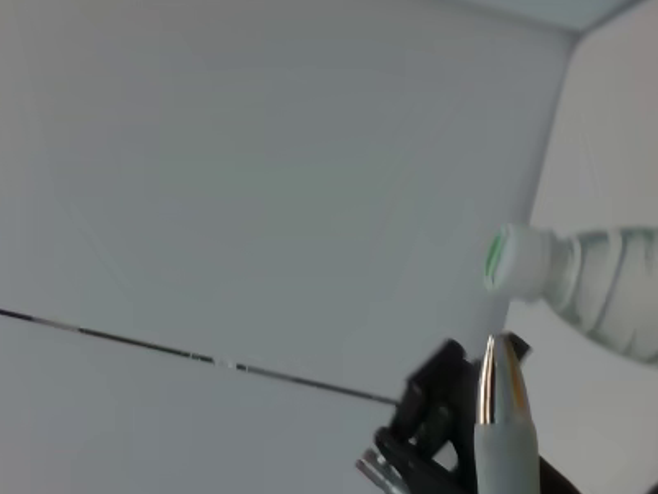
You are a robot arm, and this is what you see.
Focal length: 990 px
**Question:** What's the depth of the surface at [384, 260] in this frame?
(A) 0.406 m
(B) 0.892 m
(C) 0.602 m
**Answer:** B

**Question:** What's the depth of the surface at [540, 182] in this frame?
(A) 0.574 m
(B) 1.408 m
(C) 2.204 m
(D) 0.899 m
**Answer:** D

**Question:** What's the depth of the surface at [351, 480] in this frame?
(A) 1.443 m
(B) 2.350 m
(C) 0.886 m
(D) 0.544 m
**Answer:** C

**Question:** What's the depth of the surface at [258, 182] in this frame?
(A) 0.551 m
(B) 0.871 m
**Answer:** B

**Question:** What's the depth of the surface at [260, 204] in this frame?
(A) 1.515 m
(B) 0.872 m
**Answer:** B

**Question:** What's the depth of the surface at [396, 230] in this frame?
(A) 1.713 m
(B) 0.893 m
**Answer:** B

